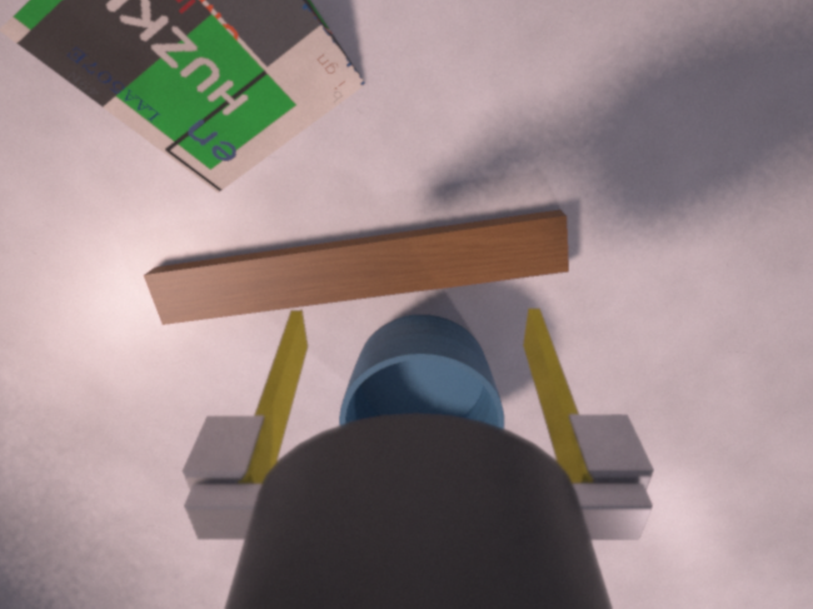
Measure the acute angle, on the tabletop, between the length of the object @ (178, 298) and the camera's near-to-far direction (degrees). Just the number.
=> 77
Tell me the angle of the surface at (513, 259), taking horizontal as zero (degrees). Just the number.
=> 0
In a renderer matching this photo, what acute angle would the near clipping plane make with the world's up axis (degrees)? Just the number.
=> 64
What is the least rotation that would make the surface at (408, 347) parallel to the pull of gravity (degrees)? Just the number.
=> 3
